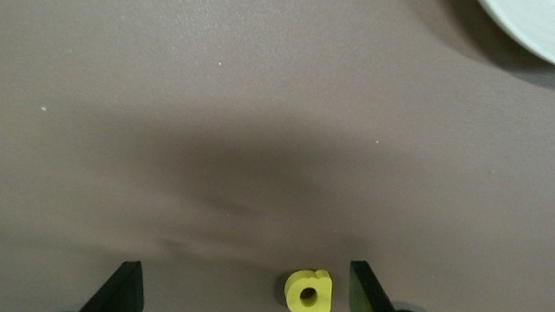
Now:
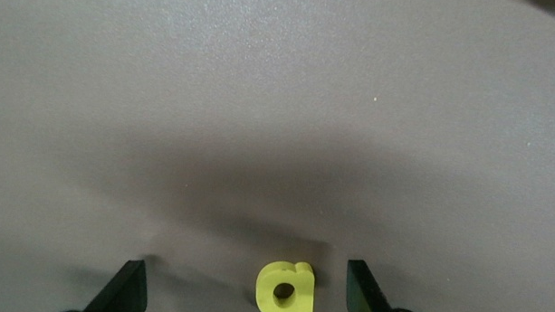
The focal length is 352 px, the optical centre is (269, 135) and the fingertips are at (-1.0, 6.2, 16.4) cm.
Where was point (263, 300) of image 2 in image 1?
[292, 301]
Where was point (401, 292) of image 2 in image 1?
[405, 293]
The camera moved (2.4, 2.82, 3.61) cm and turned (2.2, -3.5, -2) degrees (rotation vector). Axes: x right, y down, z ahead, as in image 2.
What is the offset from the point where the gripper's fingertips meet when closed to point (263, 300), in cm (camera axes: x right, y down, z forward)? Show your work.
Same point in image 1: (292, 301)
Lens distortion: small
With the camera's turn undone = (292, 301) rotated by (-2.2, 3.5, 2) degrees = (308, 320)
Shift in x = 308 - 263 = 45 px
Pixels from centre = 308 - 269 = 39 px
Depth = (focal length × move right - pixels from centre × move ahead) / shift = (352 × 2.4 - 39 × 3.61) / 45 = (844.8 - 140.79) / 45 = 704.01 / 45 = 15.6 cm
Right of the camera = (x - centre x) × depth / focal length = (263 - 269) × 15.6 / 352 = -0.3 cm
Down from the camera = (y - centre y) × depth / focal length = (300 - 135) × 15.6 / 352 = 7.3 cm
Offset = (right, down, depth) - fingertips = (-0.3, 7.3, 15.6) - (-1.0, 6.2, 16.4) = (0.7, 1.1, -0.8) cm
Between the fingers? maybe
